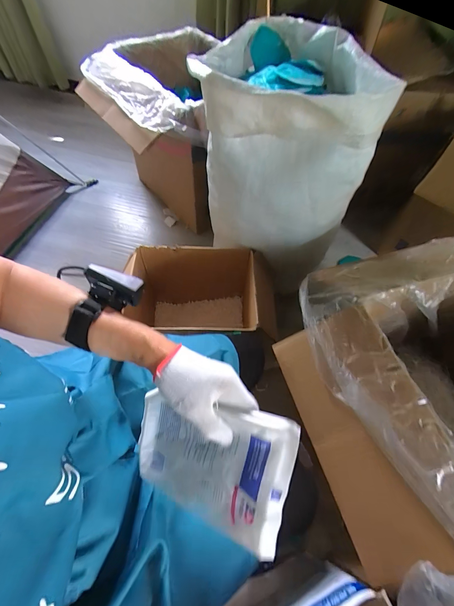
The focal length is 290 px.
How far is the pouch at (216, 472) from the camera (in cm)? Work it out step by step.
Opposite edges: (139, 456), (289, 489)
True size ≈ 17.6 cm
Size in pixels = sqrt((289 - 139)^2 + (489 - 456)^2) = 154 px
Depth = focal length * true size / size in pixels = 290 * 17.6 / 154 = 33.1 cm
